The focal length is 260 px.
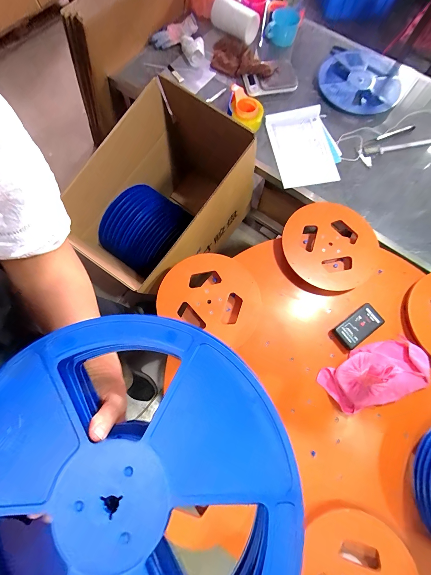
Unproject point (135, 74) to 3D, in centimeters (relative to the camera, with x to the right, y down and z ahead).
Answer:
(-34.8, -92.1, 112.1)

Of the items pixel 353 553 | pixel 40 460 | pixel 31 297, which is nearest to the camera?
pixel 40 460

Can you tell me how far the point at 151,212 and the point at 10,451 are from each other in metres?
0.893

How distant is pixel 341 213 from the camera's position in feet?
2.499

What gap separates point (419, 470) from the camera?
57.7 centimetres

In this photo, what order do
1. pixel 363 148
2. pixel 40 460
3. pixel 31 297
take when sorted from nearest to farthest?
pixel 40 460 → pixel 31 297 → pixel 363 148

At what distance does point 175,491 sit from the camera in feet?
0.752

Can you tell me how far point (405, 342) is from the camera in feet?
2.220

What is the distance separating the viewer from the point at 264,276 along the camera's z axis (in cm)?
76.6

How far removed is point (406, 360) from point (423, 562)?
1.365 feet

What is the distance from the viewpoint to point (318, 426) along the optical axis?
634 millimetres

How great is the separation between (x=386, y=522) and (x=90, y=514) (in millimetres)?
660

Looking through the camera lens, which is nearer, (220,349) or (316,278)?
(220,349)

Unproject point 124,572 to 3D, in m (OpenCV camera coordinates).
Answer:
(-0.075, 0.233, 0.212)

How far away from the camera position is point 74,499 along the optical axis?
22.7cm

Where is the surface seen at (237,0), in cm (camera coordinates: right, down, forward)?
(9.2, -121.2, 109.3)

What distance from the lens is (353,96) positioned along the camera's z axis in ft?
3.332

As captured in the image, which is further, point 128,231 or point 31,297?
point 128,231

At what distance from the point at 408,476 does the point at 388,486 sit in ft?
0.189

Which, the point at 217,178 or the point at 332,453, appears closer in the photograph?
the point at 332,453

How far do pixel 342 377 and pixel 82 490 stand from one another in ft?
1.958

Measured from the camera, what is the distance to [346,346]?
679mm

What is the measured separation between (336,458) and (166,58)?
1.533 meters
